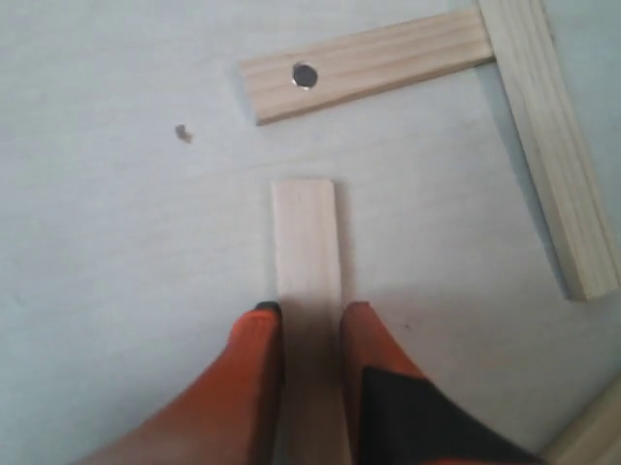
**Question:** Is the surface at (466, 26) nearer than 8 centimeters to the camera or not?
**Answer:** no

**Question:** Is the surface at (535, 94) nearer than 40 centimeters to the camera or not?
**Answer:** yes

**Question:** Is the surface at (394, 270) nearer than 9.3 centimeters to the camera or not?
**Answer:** no

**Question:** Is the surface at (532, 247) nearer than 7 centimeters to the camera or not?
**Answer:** no

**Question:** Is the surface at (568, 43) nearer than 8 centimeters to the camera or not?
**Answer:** no

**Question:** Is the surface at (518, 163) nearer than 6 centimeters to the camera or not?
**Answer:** no

